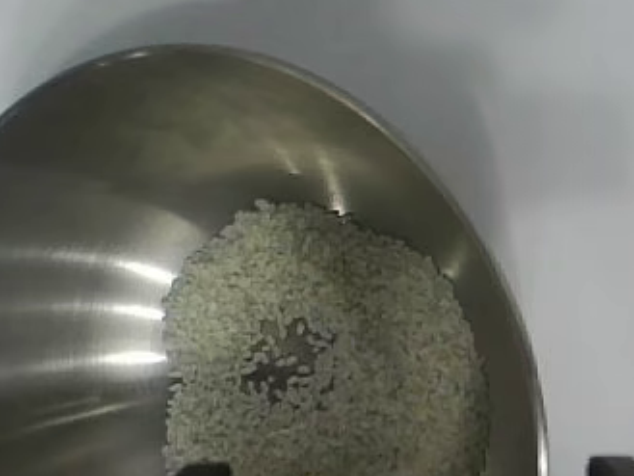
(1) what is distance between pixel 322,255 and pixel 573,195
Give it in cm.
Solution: It's about 8.5 cm.
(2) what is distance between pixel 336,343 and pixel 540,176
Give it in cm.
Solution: It's about 8.8 cm.
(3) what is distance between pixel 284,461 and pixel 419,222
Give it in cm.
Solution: It's about 9.5 cm.
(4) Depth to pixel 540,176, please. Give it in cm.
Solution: About 31.1 cm.
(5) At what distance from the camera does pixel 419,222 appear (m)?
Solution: It's 0.308 m away.
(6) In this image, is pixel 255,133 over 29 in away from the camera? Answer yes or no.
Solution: No
